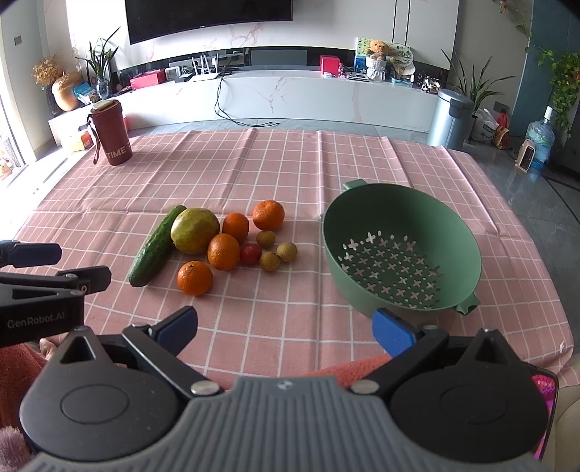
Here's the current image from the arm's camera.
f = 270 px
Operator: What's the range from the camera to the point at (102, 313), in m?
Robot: The depth is 0.295 m.
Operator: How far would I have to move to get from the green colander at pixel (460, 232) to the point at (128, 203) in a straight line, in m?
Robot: I get 0.542 m.
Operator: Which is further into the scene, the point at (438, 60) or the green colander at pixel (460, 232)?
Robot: The point at (438, 60), it's more distant.
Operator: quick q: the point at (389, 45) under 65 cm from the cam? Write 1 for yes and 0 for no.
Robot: 0
